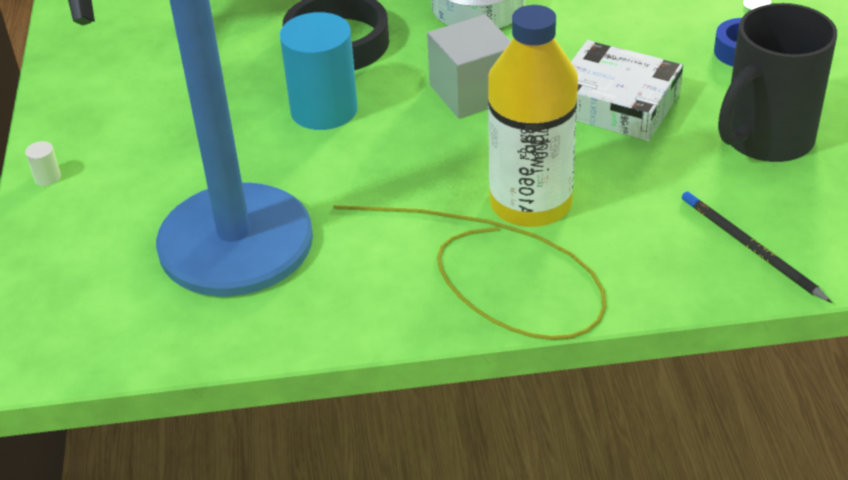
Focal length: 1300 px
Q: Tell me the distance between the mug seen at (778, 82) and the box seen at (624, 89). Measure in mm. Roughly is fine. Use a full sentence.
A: The mug seen at (778, 82) and the box seen at (624, 89) are 128 millimeters apart.
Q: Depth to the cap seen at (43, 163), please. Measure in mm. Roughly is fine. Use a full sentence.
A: From the viewpoint of this photo, the cap seen at (43, 163) is 1011 millimeters away.
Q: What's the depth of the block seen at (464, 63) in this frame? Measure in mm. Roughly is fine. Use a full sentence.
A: Seen from the camera, the block seen at (464, 63) lies at a depth of 1032 millimeters.
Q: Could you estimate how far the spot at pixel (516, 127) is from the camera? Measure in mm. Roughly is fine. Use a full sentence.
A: The distance between the lens and the spot at pixel (516, 127) is 908 millimeters.
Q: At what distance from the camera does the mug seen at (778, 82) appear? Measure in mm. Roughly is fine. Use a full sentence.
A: Along the camera's viewing axis, the mug seen at (778, 82) is 961 millimeters out.
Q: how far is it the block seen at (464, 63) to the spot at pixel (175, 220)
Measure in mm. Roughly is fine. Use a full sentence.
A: The block seen at (464, 63) and the spot at pixel (175, 220) are 258 millimeters apart.
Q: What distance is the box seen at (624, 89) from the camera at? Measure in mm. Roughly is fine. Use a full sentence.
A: The scene depth at the box seen at (624, 89) is 1039 millimeters.
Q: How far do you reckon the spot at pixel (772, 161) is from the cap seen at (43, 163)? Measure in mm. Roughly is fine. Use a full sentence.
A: Between the spot at pixel (772, 161) and the cap seen at (43, 163), the distance is 565 millimeters.
